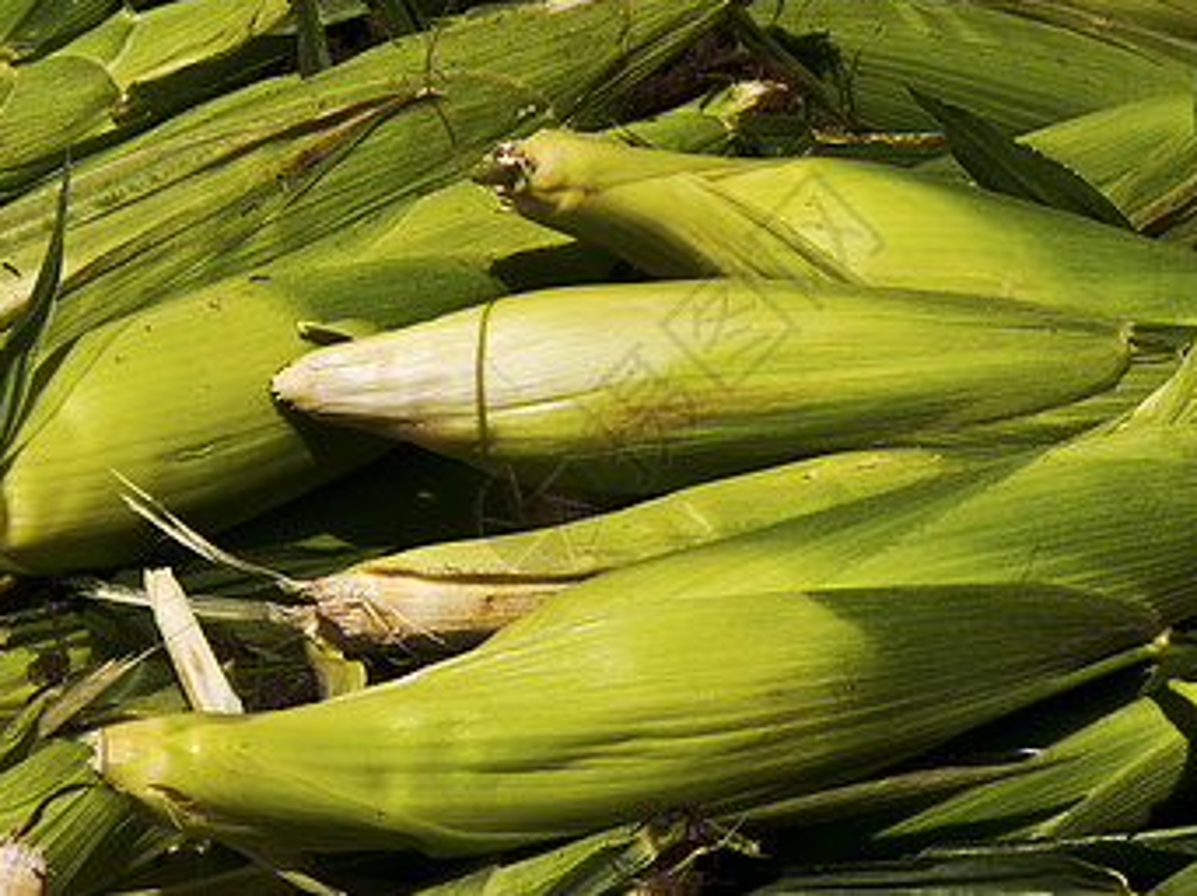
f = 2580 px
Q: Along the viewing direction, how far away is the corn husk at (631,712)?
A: 53.5 centimeters.
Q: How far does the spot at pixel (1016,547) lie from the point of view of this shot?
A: 56.7 centimeters.
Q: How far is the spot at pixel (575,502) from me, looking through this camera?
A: 60.5 centimeters.
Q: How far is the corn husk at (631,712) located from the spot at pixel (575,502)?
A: 8.2 centimeters.
